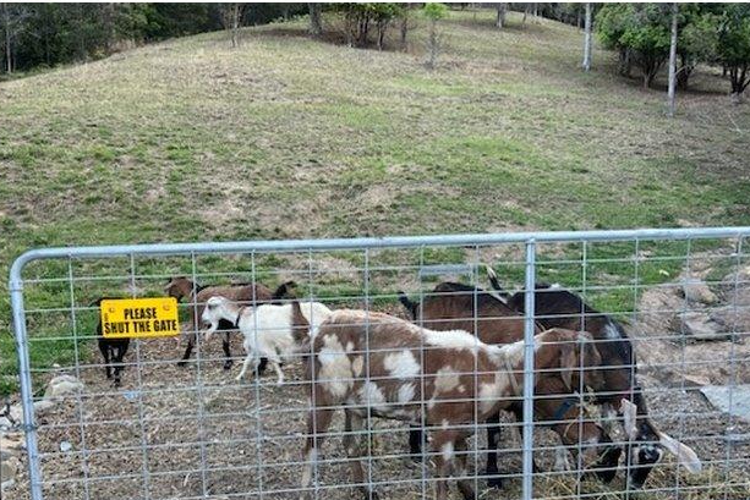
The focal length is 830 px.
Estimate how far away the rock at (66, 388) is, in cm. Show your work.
Edge pixels: (43, 397), (83, 383)
True span ~ 33.0 cm
Span in pixels = sqrt((83 - 43)**2 + (397 - 383)**2) = 42 px
Depth = focal length * true span / span in pixels = 830 * 33.0 / 42 = 652.1 cm
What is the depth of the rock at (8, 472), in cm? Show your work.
Edge pixels: (9, 458), (9, 487)
True span ~ 17.3 cm
Span in pixels = 487 - 458 = 29 px
Depth = focal length * true span / span in pixels = 830 * 17.3 / 29 = 495.1 cm
